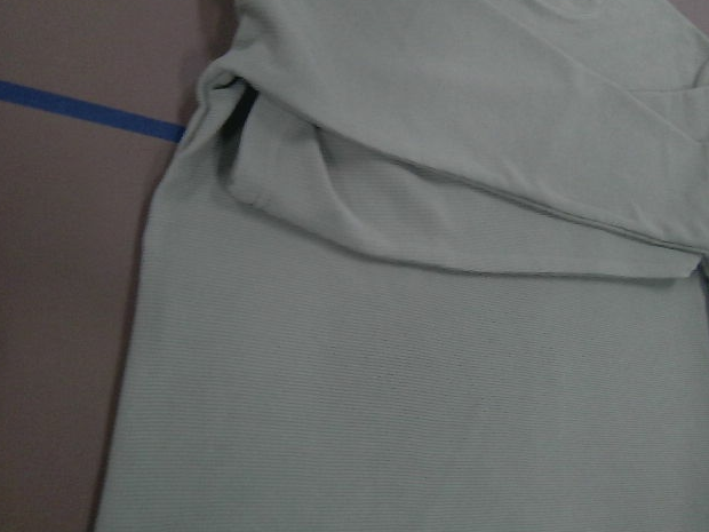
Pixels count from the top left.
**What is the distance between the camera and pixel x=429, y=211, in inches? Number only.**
14

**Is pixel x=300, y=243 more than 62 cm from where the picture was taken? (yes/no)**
no

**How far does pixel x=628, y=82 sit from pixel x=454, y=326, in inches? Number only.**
12

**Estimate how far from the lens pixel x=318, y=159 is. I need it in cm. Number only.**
30

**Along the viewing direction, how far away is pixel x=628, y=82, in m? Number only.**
0.48

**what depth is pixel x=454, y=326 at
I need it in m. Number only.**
0.35

